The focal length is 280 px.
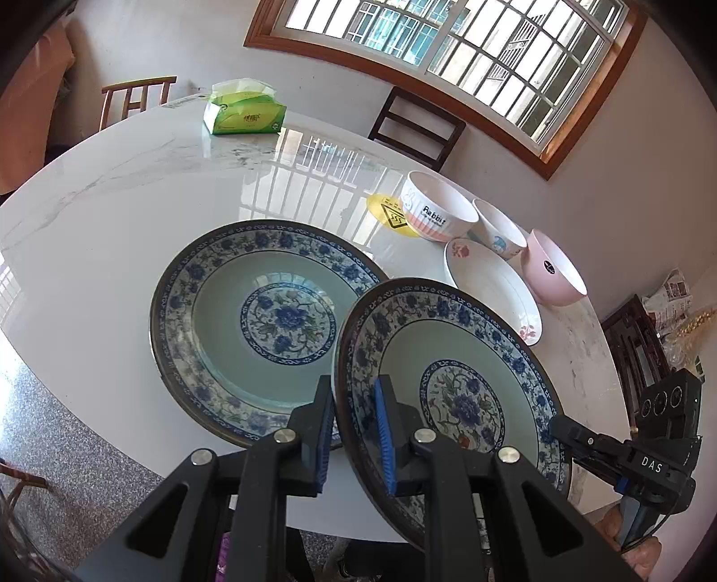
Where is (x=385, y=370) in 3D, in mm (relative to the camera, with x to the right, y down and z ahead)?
(18, 33, 147)

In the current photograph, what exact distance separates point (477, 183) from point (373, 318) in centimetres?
127.1

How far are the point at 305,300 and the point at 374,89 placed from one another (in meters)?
1.109

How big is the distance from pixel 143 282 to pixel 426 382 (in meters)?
0.225

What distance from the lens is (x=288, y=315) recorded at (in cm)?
20.2

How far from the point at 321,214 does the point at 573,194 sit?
4.790 feet

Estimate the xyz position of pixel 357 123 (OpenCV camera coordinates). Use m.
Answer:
(0.017, -0.796, 0.984)

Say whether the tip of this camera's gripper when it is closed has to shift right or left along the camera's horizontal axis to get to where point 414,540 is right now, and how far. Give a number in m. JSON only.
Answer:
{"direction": "right", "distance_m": 0.023}

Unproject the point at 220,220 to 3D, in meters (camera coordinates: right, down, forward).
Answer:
(-0.134, -0.091, 0.246)

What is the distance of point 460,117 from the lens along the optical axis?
89.0 cm

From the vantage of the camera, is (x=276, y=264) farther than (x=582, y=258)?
No

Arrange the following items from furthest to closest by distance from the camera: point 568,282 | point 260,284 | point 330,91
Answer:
1. point 330,91
2. point 568,282
3. point 260,284

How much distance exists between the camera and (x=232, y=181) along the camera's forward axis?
29.0 cm

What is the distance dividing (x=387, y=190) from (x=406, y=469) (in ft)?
1.411

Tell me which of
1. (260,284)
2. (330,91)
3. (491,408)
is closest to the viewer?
(491,408)

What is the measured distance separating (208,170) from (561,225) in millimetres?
1619

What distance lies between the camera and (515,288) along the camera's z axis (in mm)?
359

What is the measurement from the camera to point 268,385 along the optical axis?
0.166 meters

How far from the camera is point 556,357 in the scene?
34.2cm

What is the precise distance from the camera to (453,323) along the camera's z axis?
19.4cm

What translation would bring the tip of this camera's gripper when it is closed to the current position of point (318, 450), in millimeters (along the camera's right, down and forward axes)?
(-10, 6, -58)

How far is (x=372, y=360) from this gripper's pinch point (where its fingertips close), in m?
0.018

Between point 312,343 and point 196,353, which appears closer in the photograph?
point 196,353

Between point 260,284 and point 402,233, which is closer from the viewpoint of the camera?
point 260,284

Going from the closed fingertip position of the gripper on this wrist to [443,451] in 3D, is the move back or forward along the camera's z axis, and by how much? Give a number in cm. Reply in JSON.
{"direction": "back", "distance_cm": 6.2}

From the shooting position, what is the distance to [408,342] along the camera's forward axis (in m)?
0.167

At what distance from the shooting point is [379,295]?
0.165 metres
